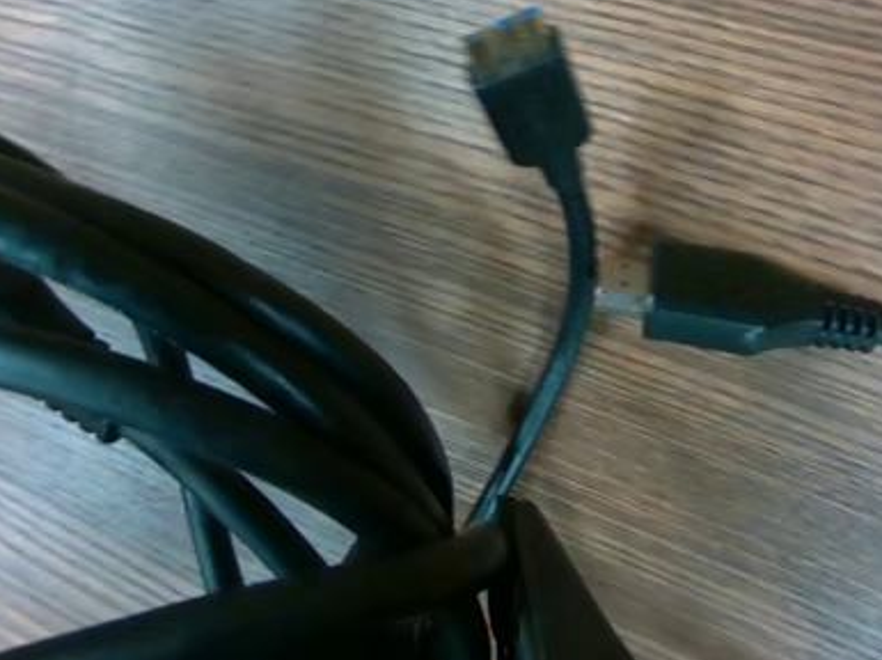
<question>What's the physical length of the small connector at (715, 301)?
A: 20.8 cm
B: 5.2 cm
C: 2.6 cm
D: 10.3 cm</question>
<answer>B: 5.2 cm</answer>
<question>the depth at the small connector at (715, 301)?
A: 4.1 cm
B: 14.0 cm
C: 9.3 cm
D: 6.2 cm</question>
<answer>B: 14.0 cm</answer>
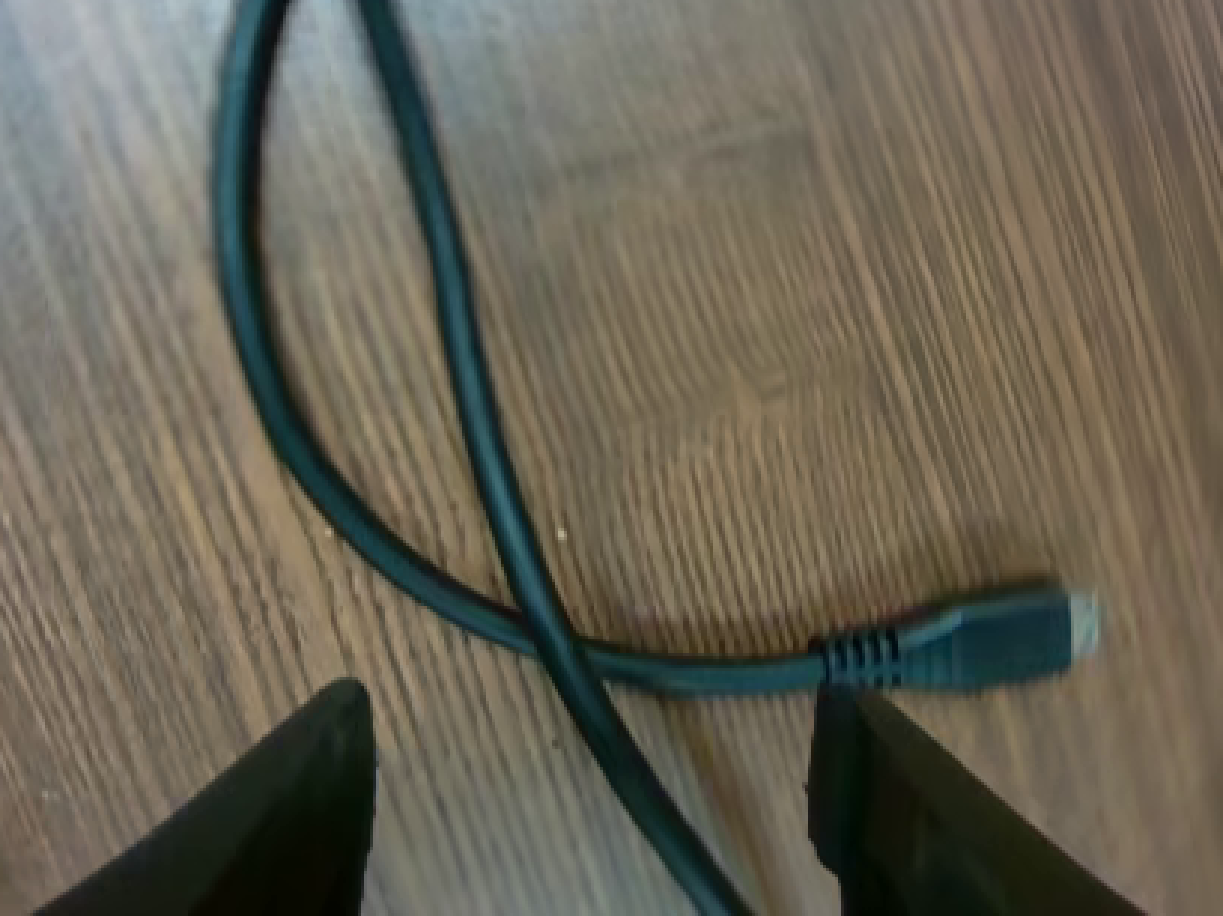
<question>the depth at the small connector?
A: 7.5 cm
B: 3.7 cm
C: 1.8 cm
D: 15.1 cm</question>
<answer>D: 15.1 cm</answer>
